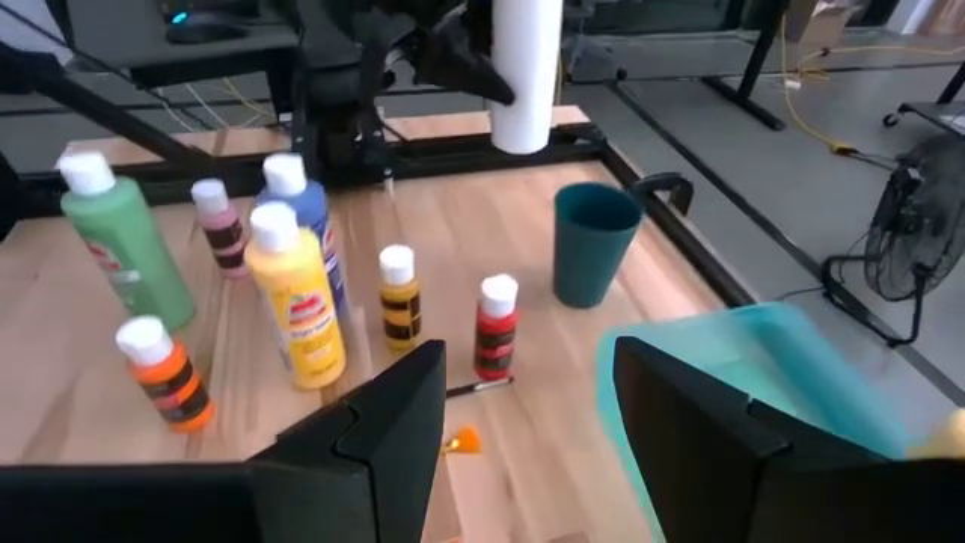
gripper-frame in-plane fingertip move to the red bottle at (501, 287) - Left: 0.5 cm, down: 8.6 cm.
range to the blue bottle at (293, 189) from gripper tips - 31.3 cm.
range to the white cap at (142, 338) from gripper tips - 31.6 cm.
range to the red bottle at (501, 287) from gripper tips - 26.1 cm.
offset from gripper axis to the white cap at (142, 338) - Left: 23.9 cm, down: 9.6 cm.
